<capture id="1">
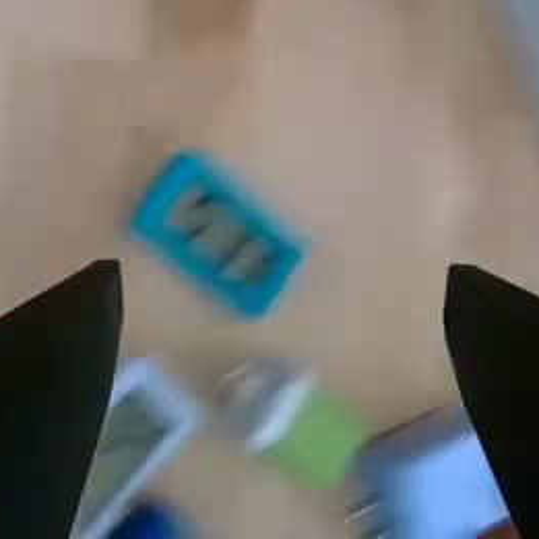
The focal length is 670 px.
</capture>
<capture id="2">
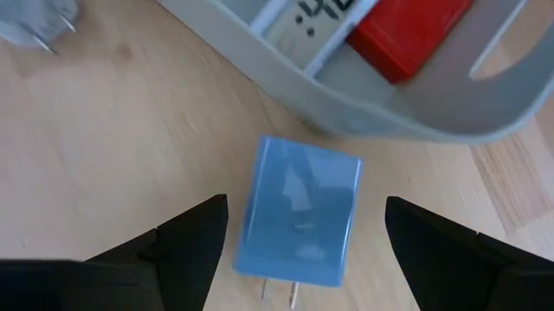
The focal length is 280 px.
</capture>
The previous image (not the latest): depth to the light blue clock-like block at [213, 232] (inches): 10.2
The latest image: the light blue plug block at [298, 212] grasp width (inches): 1.7
